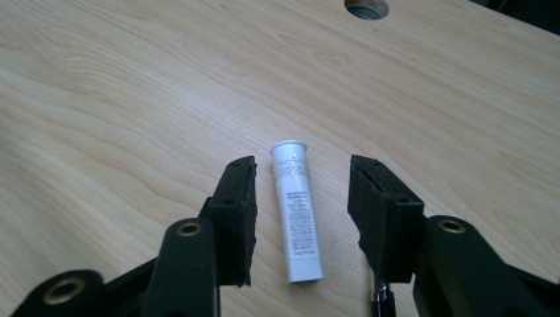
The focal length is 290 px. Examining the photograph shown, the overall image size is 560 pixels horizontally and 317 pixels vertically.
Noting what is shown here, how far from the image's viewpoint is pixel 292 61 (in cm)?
26.6

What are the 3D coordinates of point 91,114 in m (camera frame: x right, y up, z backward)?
(-0.148, 0.035, -0.225)

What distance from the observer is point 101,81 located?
241mm

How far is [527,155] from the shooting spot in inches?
9.13

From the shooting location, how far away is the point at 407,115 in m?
0.244

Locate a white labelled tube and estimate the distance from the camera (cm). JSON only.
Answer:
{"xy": [299, 211], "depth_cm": 17.5}

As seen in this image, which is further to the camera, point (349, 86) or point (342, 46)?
point (342, 46)

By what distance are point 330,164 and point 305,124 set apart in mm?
40

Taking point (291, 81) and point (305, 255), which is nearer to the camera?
point (305, 255)

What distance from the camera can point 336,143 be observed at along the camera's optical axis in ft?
0.741

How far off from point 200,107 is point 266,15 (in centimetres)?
13.2

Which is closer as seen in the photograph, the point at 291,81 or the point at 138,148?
the point at 138,148

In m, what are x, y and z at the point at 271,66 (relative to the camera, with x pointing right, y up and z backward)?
(-0.007, 0.083, -0.261)

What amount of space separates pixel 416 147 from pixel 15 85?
1.083 feet

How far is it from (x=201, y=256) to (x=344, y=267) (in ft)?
0.472

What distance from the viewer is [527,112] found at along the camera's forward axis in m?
0.253

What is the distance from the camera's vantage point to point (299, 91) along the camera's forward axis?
0.817 feet

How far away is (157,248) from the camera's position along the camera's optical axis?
18.0 cm
